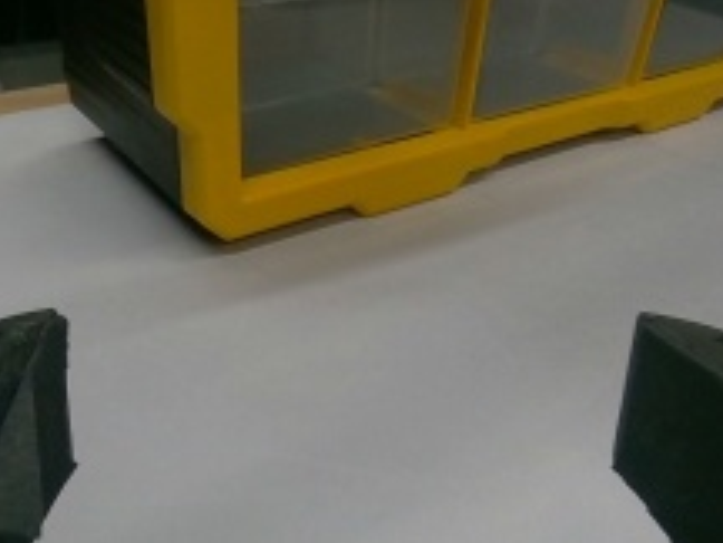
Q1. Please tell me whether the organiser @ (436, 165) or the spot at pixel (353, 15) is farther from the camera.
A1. organiser @ (436, 165)

